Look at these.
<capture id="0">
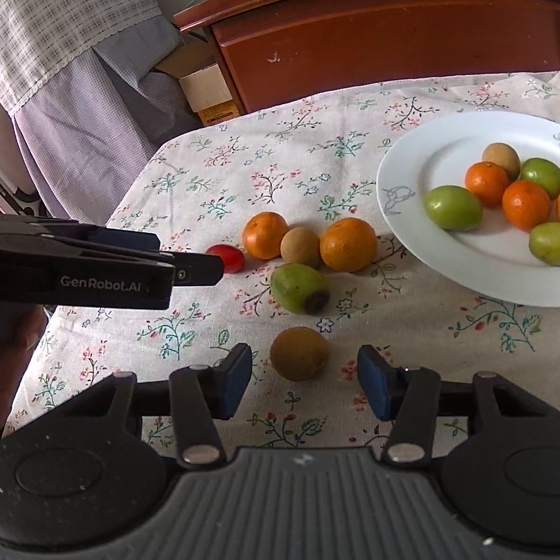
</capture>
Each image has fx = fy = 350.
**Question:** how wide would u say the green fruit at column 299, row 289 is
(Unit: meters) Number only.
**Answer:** 0.033

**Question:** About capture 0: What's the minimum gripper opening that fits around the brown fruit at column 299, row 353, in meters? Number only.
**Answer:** 0.028

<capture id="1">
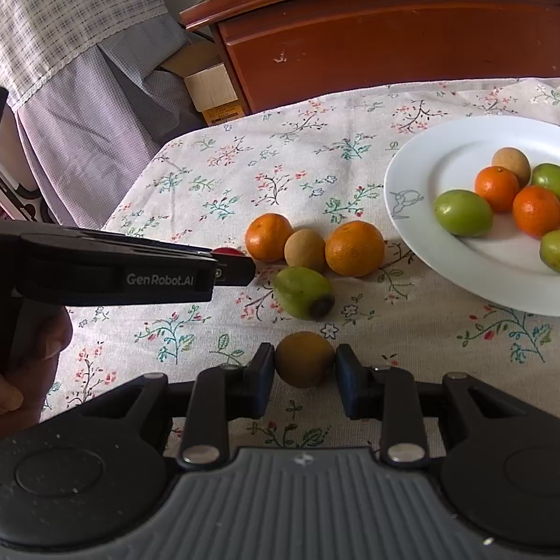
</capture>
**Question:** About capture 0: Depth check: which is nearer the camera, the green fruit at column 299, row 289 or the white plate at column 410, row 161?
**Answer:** green fruit

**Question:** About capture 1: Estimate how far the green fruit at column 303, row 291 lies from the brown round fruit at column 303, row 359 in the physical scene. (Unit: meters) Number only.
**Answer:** 0.052

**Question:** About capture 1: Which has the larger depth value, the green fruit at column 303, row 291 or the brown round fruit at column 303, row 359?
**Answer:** green fruit

